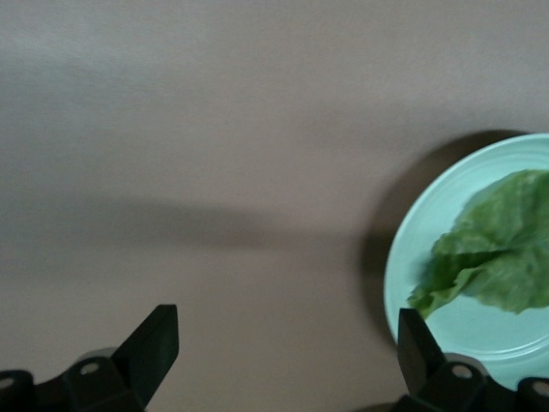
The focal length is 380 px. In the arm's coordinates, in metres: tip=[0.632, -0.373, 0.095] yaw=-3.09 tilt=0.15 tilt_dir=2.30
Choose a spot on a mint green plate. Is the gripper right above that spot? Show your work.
Mint green plate: at (541, 348)
Going straight down, the gripper lands at: (283, 243)
Gap right in the image ≈ 0.200 m
Gap up in the image ≈ -0.097 m
Image right, in the arm's axes = (cos(yaw), sin(yaw)) = (cos(-3.09), sin(-3.09)) = (-0.999, -0.052)
Image up, in the arm's axes = (-sin(yaw), cos(yaw)) = (0.052, -0.999)
Move = gap right · image right + gap up · image up = 0.200 · (-0.999, -0.052) + (-0.097) · (0.052, -0.999) = (-0.205, 0.087) m
Goal = tip + move = (0.632, -0.373) + (-0.205, 0.087) = (0.427, -0.286) m
Distance to move = √((-0.205)² + 0.087²) = 0.223 m
Lined up (within 0.02 m)? 0.223 ≥ 0.02, so no
